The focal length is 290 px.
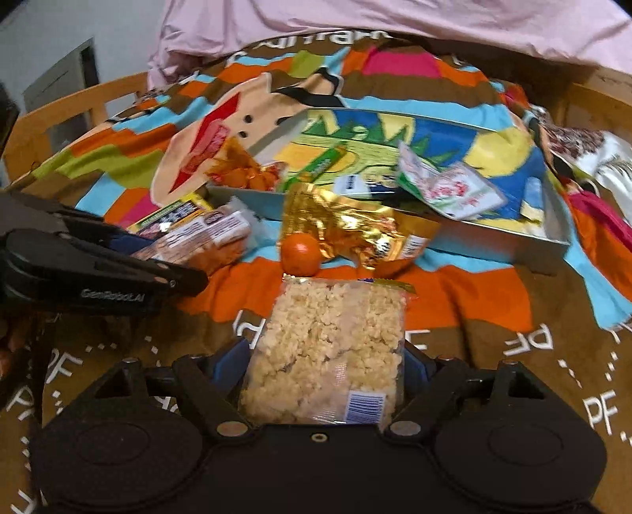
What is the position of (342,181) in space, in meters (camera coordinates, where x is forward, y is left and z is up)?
(0.302, -0.024, 0.096)

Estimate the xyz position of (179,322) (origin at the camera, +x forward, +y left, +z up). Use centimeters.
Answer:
(17.3, 9.0, -3.2)

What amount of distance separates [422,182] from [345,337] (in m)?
0.178

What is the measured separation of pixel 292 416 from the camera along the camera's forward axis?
0.099m

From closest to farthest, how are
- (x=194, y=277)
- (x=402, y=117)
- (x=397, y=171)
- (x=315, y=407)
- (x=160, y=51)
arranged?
(x=315, y=407)
(x=194, y=277)
(x=397, y=171)
(x=402, y=117)
(x=160, y=51)

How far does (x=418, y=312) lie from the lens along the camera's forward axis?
175 mm

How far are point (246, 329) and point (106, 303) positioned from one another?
0.086m

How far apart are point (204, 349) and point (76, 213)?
129 millimetres

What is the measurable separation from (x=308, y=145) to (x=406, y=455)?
412 mm

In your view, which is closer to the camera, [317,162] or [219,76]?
[317,162]

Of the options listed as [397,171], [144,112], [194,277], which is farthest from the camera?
[144,112]

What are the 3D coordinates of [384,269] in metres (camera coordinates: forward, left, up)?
(0.206, -0.046, 0.002)

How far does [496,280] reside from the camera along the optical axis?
0.607ft

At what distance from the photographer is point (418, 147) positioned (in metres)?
0.363

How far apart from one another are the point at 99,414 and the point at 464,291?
20.0 cm

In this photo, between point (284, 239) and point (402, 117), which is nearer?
point (284, 239)

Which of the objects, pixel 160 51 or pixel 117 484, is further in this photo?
pixel 160 51

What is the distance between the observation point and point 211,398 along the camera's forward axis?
6.7 centimetres

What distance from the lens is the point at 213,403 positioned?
0.211 feet

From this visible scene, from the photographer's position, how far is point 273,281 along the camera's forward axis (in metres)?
0.210

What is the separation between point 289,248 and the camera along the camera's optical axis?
0.717ft

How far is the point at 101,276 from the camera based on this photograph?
8.7cm

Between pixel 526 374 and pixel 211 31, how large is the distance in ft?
3.198
